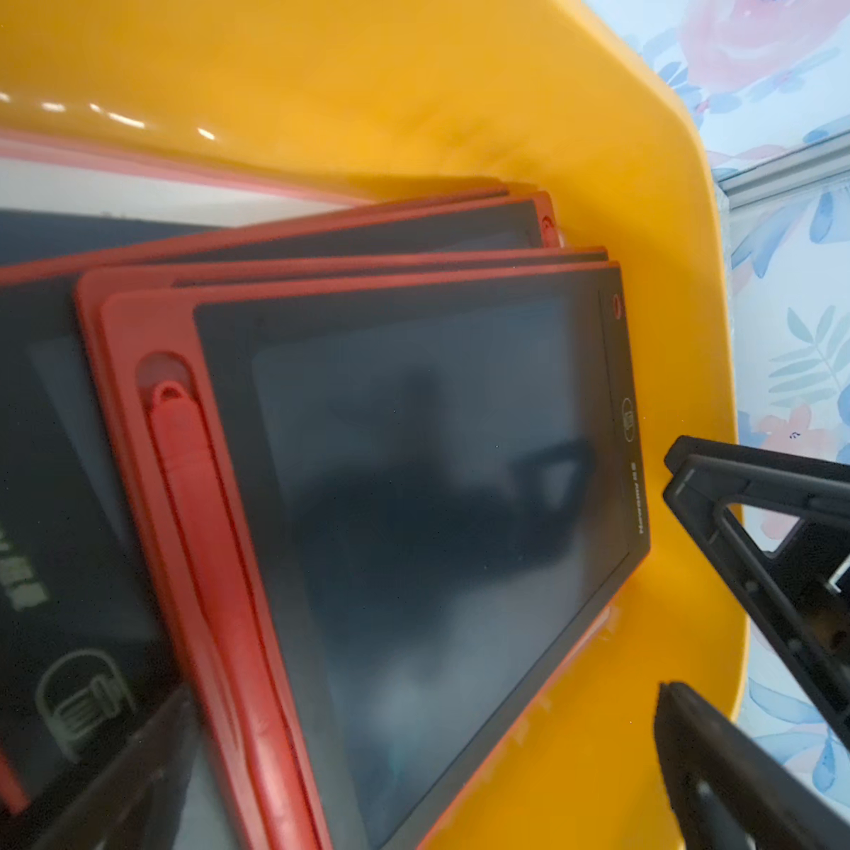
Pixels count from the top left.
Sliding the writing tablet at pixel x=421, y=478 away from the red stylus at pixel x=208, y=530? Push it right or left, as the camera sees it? right
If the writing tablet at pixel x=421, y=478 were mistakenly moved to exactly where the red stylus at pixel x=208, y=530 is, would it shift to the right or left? left
